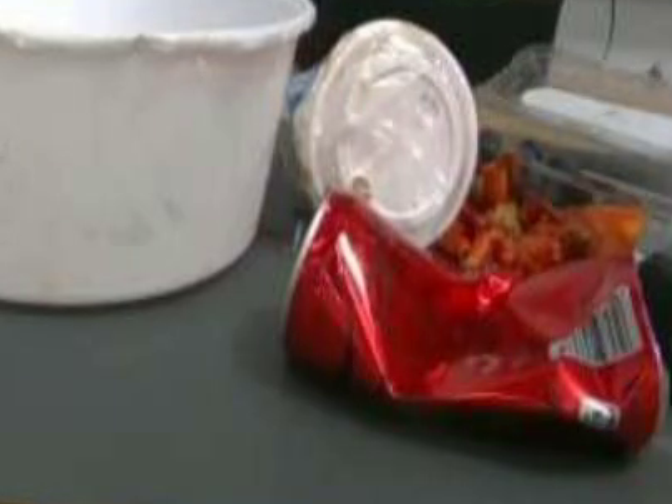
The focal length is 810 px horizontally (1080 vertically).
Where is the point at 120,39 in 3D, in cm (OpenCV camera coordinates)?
(-7.7, -5.7, 28.2)

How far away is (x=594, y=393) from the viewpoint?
27.5 centimetres

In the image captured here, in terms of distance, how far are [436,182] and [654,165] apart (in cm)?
19.7

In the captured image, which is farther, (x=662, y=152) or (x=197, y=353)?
(x=662, y=152)

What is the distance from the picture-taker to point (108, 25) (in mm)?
476

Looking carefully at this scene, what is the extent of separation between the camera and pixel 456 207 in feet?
1.328

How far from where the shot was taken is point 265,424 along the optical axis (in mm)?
284

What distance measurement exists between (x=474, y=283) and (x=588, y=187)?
6.53 inches

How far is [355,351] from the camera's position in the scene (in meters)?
0.289

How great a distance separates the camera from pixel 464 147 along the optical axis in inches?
15.97

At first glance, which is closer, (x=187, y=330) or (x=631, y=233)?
(x=187, y=330)

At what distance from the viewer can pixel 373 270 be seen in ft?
0.993

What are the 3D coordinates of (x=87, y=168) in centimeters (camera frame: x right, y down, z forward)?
(-9.6, -2.4, 30.2)

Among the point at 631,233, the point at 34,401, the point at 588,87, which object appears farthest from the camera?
the point at 588,87

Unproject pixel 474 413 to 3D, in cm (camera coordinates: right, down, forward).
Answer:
(4.6, 4.1, 28.1)

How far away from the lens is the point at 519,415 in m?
0.279

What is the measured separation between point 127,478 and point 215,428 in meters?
0.038

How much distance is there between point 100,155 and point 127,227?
2.9 centimetres

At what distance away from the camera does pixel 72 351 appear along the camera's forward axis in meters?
0.305

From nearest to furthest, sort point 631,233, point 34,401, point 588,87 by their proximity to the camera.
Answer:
1. point 34,401
2. point 631,233
3. point 588,87

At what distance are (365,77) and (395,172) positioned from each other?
37 mm

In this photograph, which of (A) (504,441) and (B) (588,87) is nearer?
(A) (504,441)

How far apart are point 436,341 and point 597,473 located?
0.063 metres
